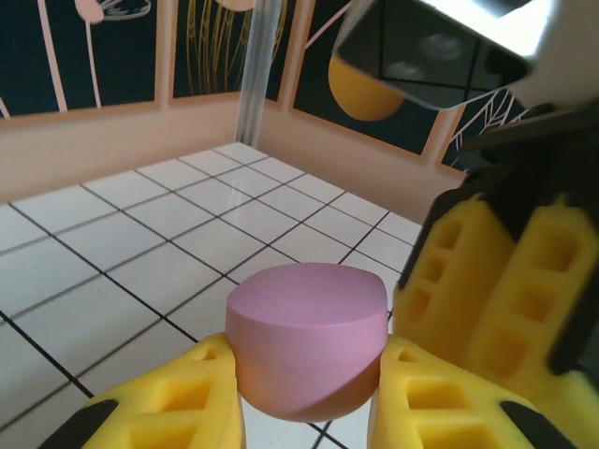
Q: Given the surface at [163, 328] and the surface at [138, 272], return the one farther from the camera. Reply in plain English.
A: That would be the surface at [138, 272].
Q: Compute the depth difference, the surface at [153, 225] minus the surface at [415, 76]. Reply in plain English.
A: 0.431 m, approximately.
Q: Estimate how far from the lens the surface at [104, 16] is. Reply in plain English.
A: 0.515 m or so.
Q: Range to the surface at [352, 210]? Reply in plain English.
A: The surface at [352, 210] sits about 0.717 m away.
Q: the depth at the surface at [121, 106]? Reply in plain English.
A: Maybe 0.599 m.
